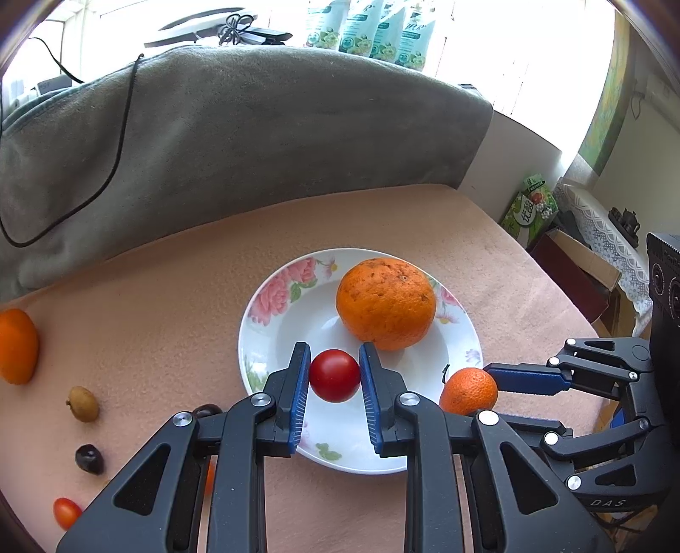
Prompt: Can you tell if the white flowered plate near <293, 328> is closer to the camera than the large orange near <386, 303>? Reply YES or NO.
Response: NO

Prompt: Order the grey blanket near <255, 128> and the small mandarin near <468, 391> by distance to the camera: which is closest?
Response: small mandarin

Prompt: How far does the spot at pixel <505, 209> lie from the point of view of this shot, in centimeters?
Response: 65

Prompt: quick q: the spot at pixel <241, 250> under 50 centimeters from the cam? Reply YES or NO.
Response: YES

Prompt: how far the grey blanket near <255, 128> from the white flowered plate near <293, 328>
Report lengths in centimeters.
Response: 17

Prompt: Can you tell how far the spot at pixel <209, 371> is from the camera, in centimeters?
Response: 17

